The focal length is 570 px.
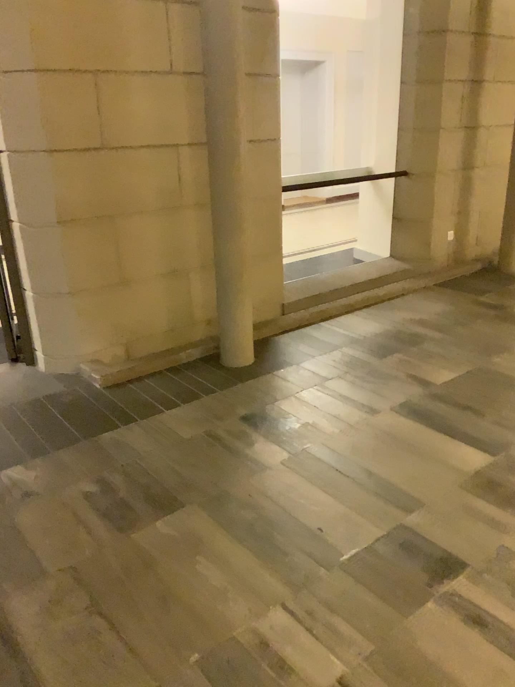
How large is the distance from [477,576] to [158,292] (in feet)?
8.47

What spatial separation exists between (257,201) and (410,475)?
2.34m

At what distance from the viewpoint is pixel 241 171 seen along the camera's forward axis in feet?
12.1

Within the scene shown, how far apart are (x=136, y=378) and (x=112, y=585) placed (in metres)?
1.68

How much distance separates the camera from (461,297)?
4.77 metres

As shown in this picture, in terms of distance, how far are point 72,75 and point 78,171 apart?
0.50 m

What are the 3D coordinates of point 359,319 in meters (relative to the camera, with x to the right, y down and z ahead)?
(0.79, -0.13, 4.33)

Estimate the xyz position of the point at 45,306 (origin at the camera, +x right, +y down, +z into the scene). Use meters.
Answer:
(-1.27, -0.18, 3.43)

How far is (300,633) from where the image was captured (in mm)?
1705

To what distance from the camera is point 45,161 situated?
310cm

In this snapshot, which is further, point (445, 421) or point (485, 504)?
point (445, 421)

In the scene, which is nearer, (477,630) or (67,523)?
(477,630)

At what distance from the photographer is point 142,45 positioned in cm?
324

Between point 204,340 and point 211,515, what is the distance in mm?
1812

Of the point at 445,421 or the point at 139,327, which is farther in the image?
the point at 139,327

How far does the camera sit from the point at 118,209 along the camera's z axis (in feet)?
11.3

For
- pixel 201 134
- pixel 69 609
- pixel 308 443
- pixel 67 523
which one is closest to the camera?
pixel 69 609

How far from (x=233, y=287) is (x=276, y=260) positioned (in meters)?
1.13

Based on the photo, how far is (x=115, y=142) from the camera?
331cm

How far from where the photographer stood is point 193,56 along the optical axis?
349cm

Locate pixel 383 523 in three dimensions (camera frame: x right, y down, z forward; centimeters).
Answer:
(48, 71, 216)

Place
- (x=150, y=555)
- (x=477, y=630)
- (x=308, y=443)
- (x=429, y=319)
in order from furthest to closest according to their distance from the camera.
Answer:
(x=429, y=319) → (x=308, y=443) → (x=150, y=555) → (x=477, y=630)

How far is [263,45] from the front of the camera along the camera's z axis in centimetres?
379
